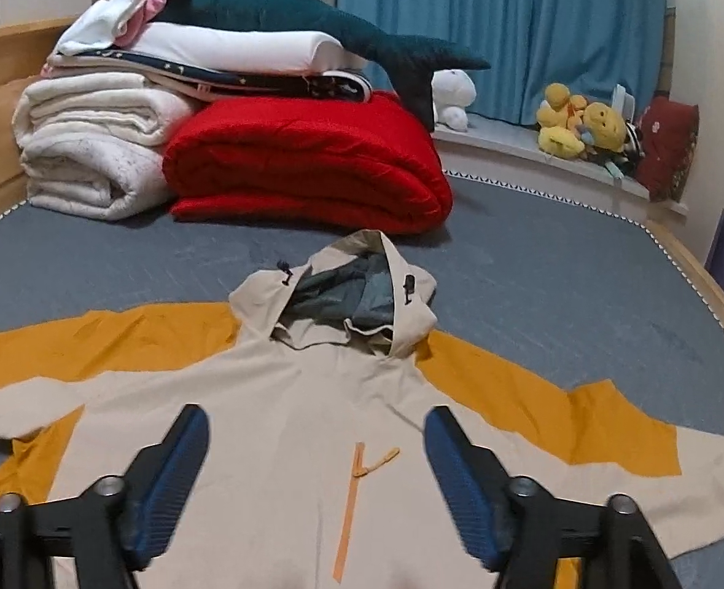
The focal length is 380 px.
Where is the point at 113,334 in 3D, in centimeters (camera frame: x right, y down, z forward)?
(-32.1, 5.0, 41.5)

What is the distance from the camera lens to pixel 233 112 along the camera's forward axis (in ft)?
2.087

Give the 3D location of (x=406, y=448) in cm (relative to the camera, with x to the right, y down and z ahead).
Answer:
(4.6, 14.9, 34.9)

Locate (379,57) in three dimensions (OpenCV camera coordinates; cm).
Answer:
(5.4, -51.5, 71.3)

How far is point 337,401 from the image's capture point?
0.384 metres

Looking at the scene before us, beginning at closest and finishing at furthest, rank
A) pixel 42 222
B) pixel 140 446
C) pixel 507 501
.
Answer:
pixel 507 501, pixel 140 446, pixel 42 222

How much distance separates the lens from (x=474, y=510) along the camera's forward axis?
2.97 inches

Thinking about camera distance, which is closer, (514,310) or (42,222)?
(514,310)

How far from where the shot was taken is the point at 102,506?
0.058 meters

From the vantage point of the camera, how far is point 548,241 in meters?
0.839

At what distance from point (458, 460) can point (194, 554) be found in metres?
0.262

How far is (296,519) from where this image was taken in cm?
27.2

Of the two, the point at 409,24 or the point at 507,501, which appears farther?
the point at 409,24

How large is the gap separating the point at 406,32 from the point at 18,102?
5.166 ft

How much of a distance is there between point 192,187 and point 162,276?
0.235m

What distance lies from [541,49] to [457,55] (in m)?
1.189

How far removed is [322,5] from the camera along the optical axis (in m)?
0.687

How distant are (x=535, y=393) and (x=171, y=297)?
0.536 metres

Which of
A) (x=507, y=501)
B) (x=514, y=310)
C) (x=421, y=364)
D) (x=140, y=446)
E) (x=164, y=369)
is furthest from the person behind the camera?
(x=514, y=310)

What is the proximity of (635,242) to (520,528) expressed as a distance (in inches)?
47.99

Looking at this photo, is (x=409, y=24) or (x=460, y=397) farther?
(x=409, y=24)

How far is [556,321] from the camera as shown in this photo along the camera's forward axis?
0.578 metres

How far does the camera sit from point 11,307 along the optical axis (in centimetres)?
45.1
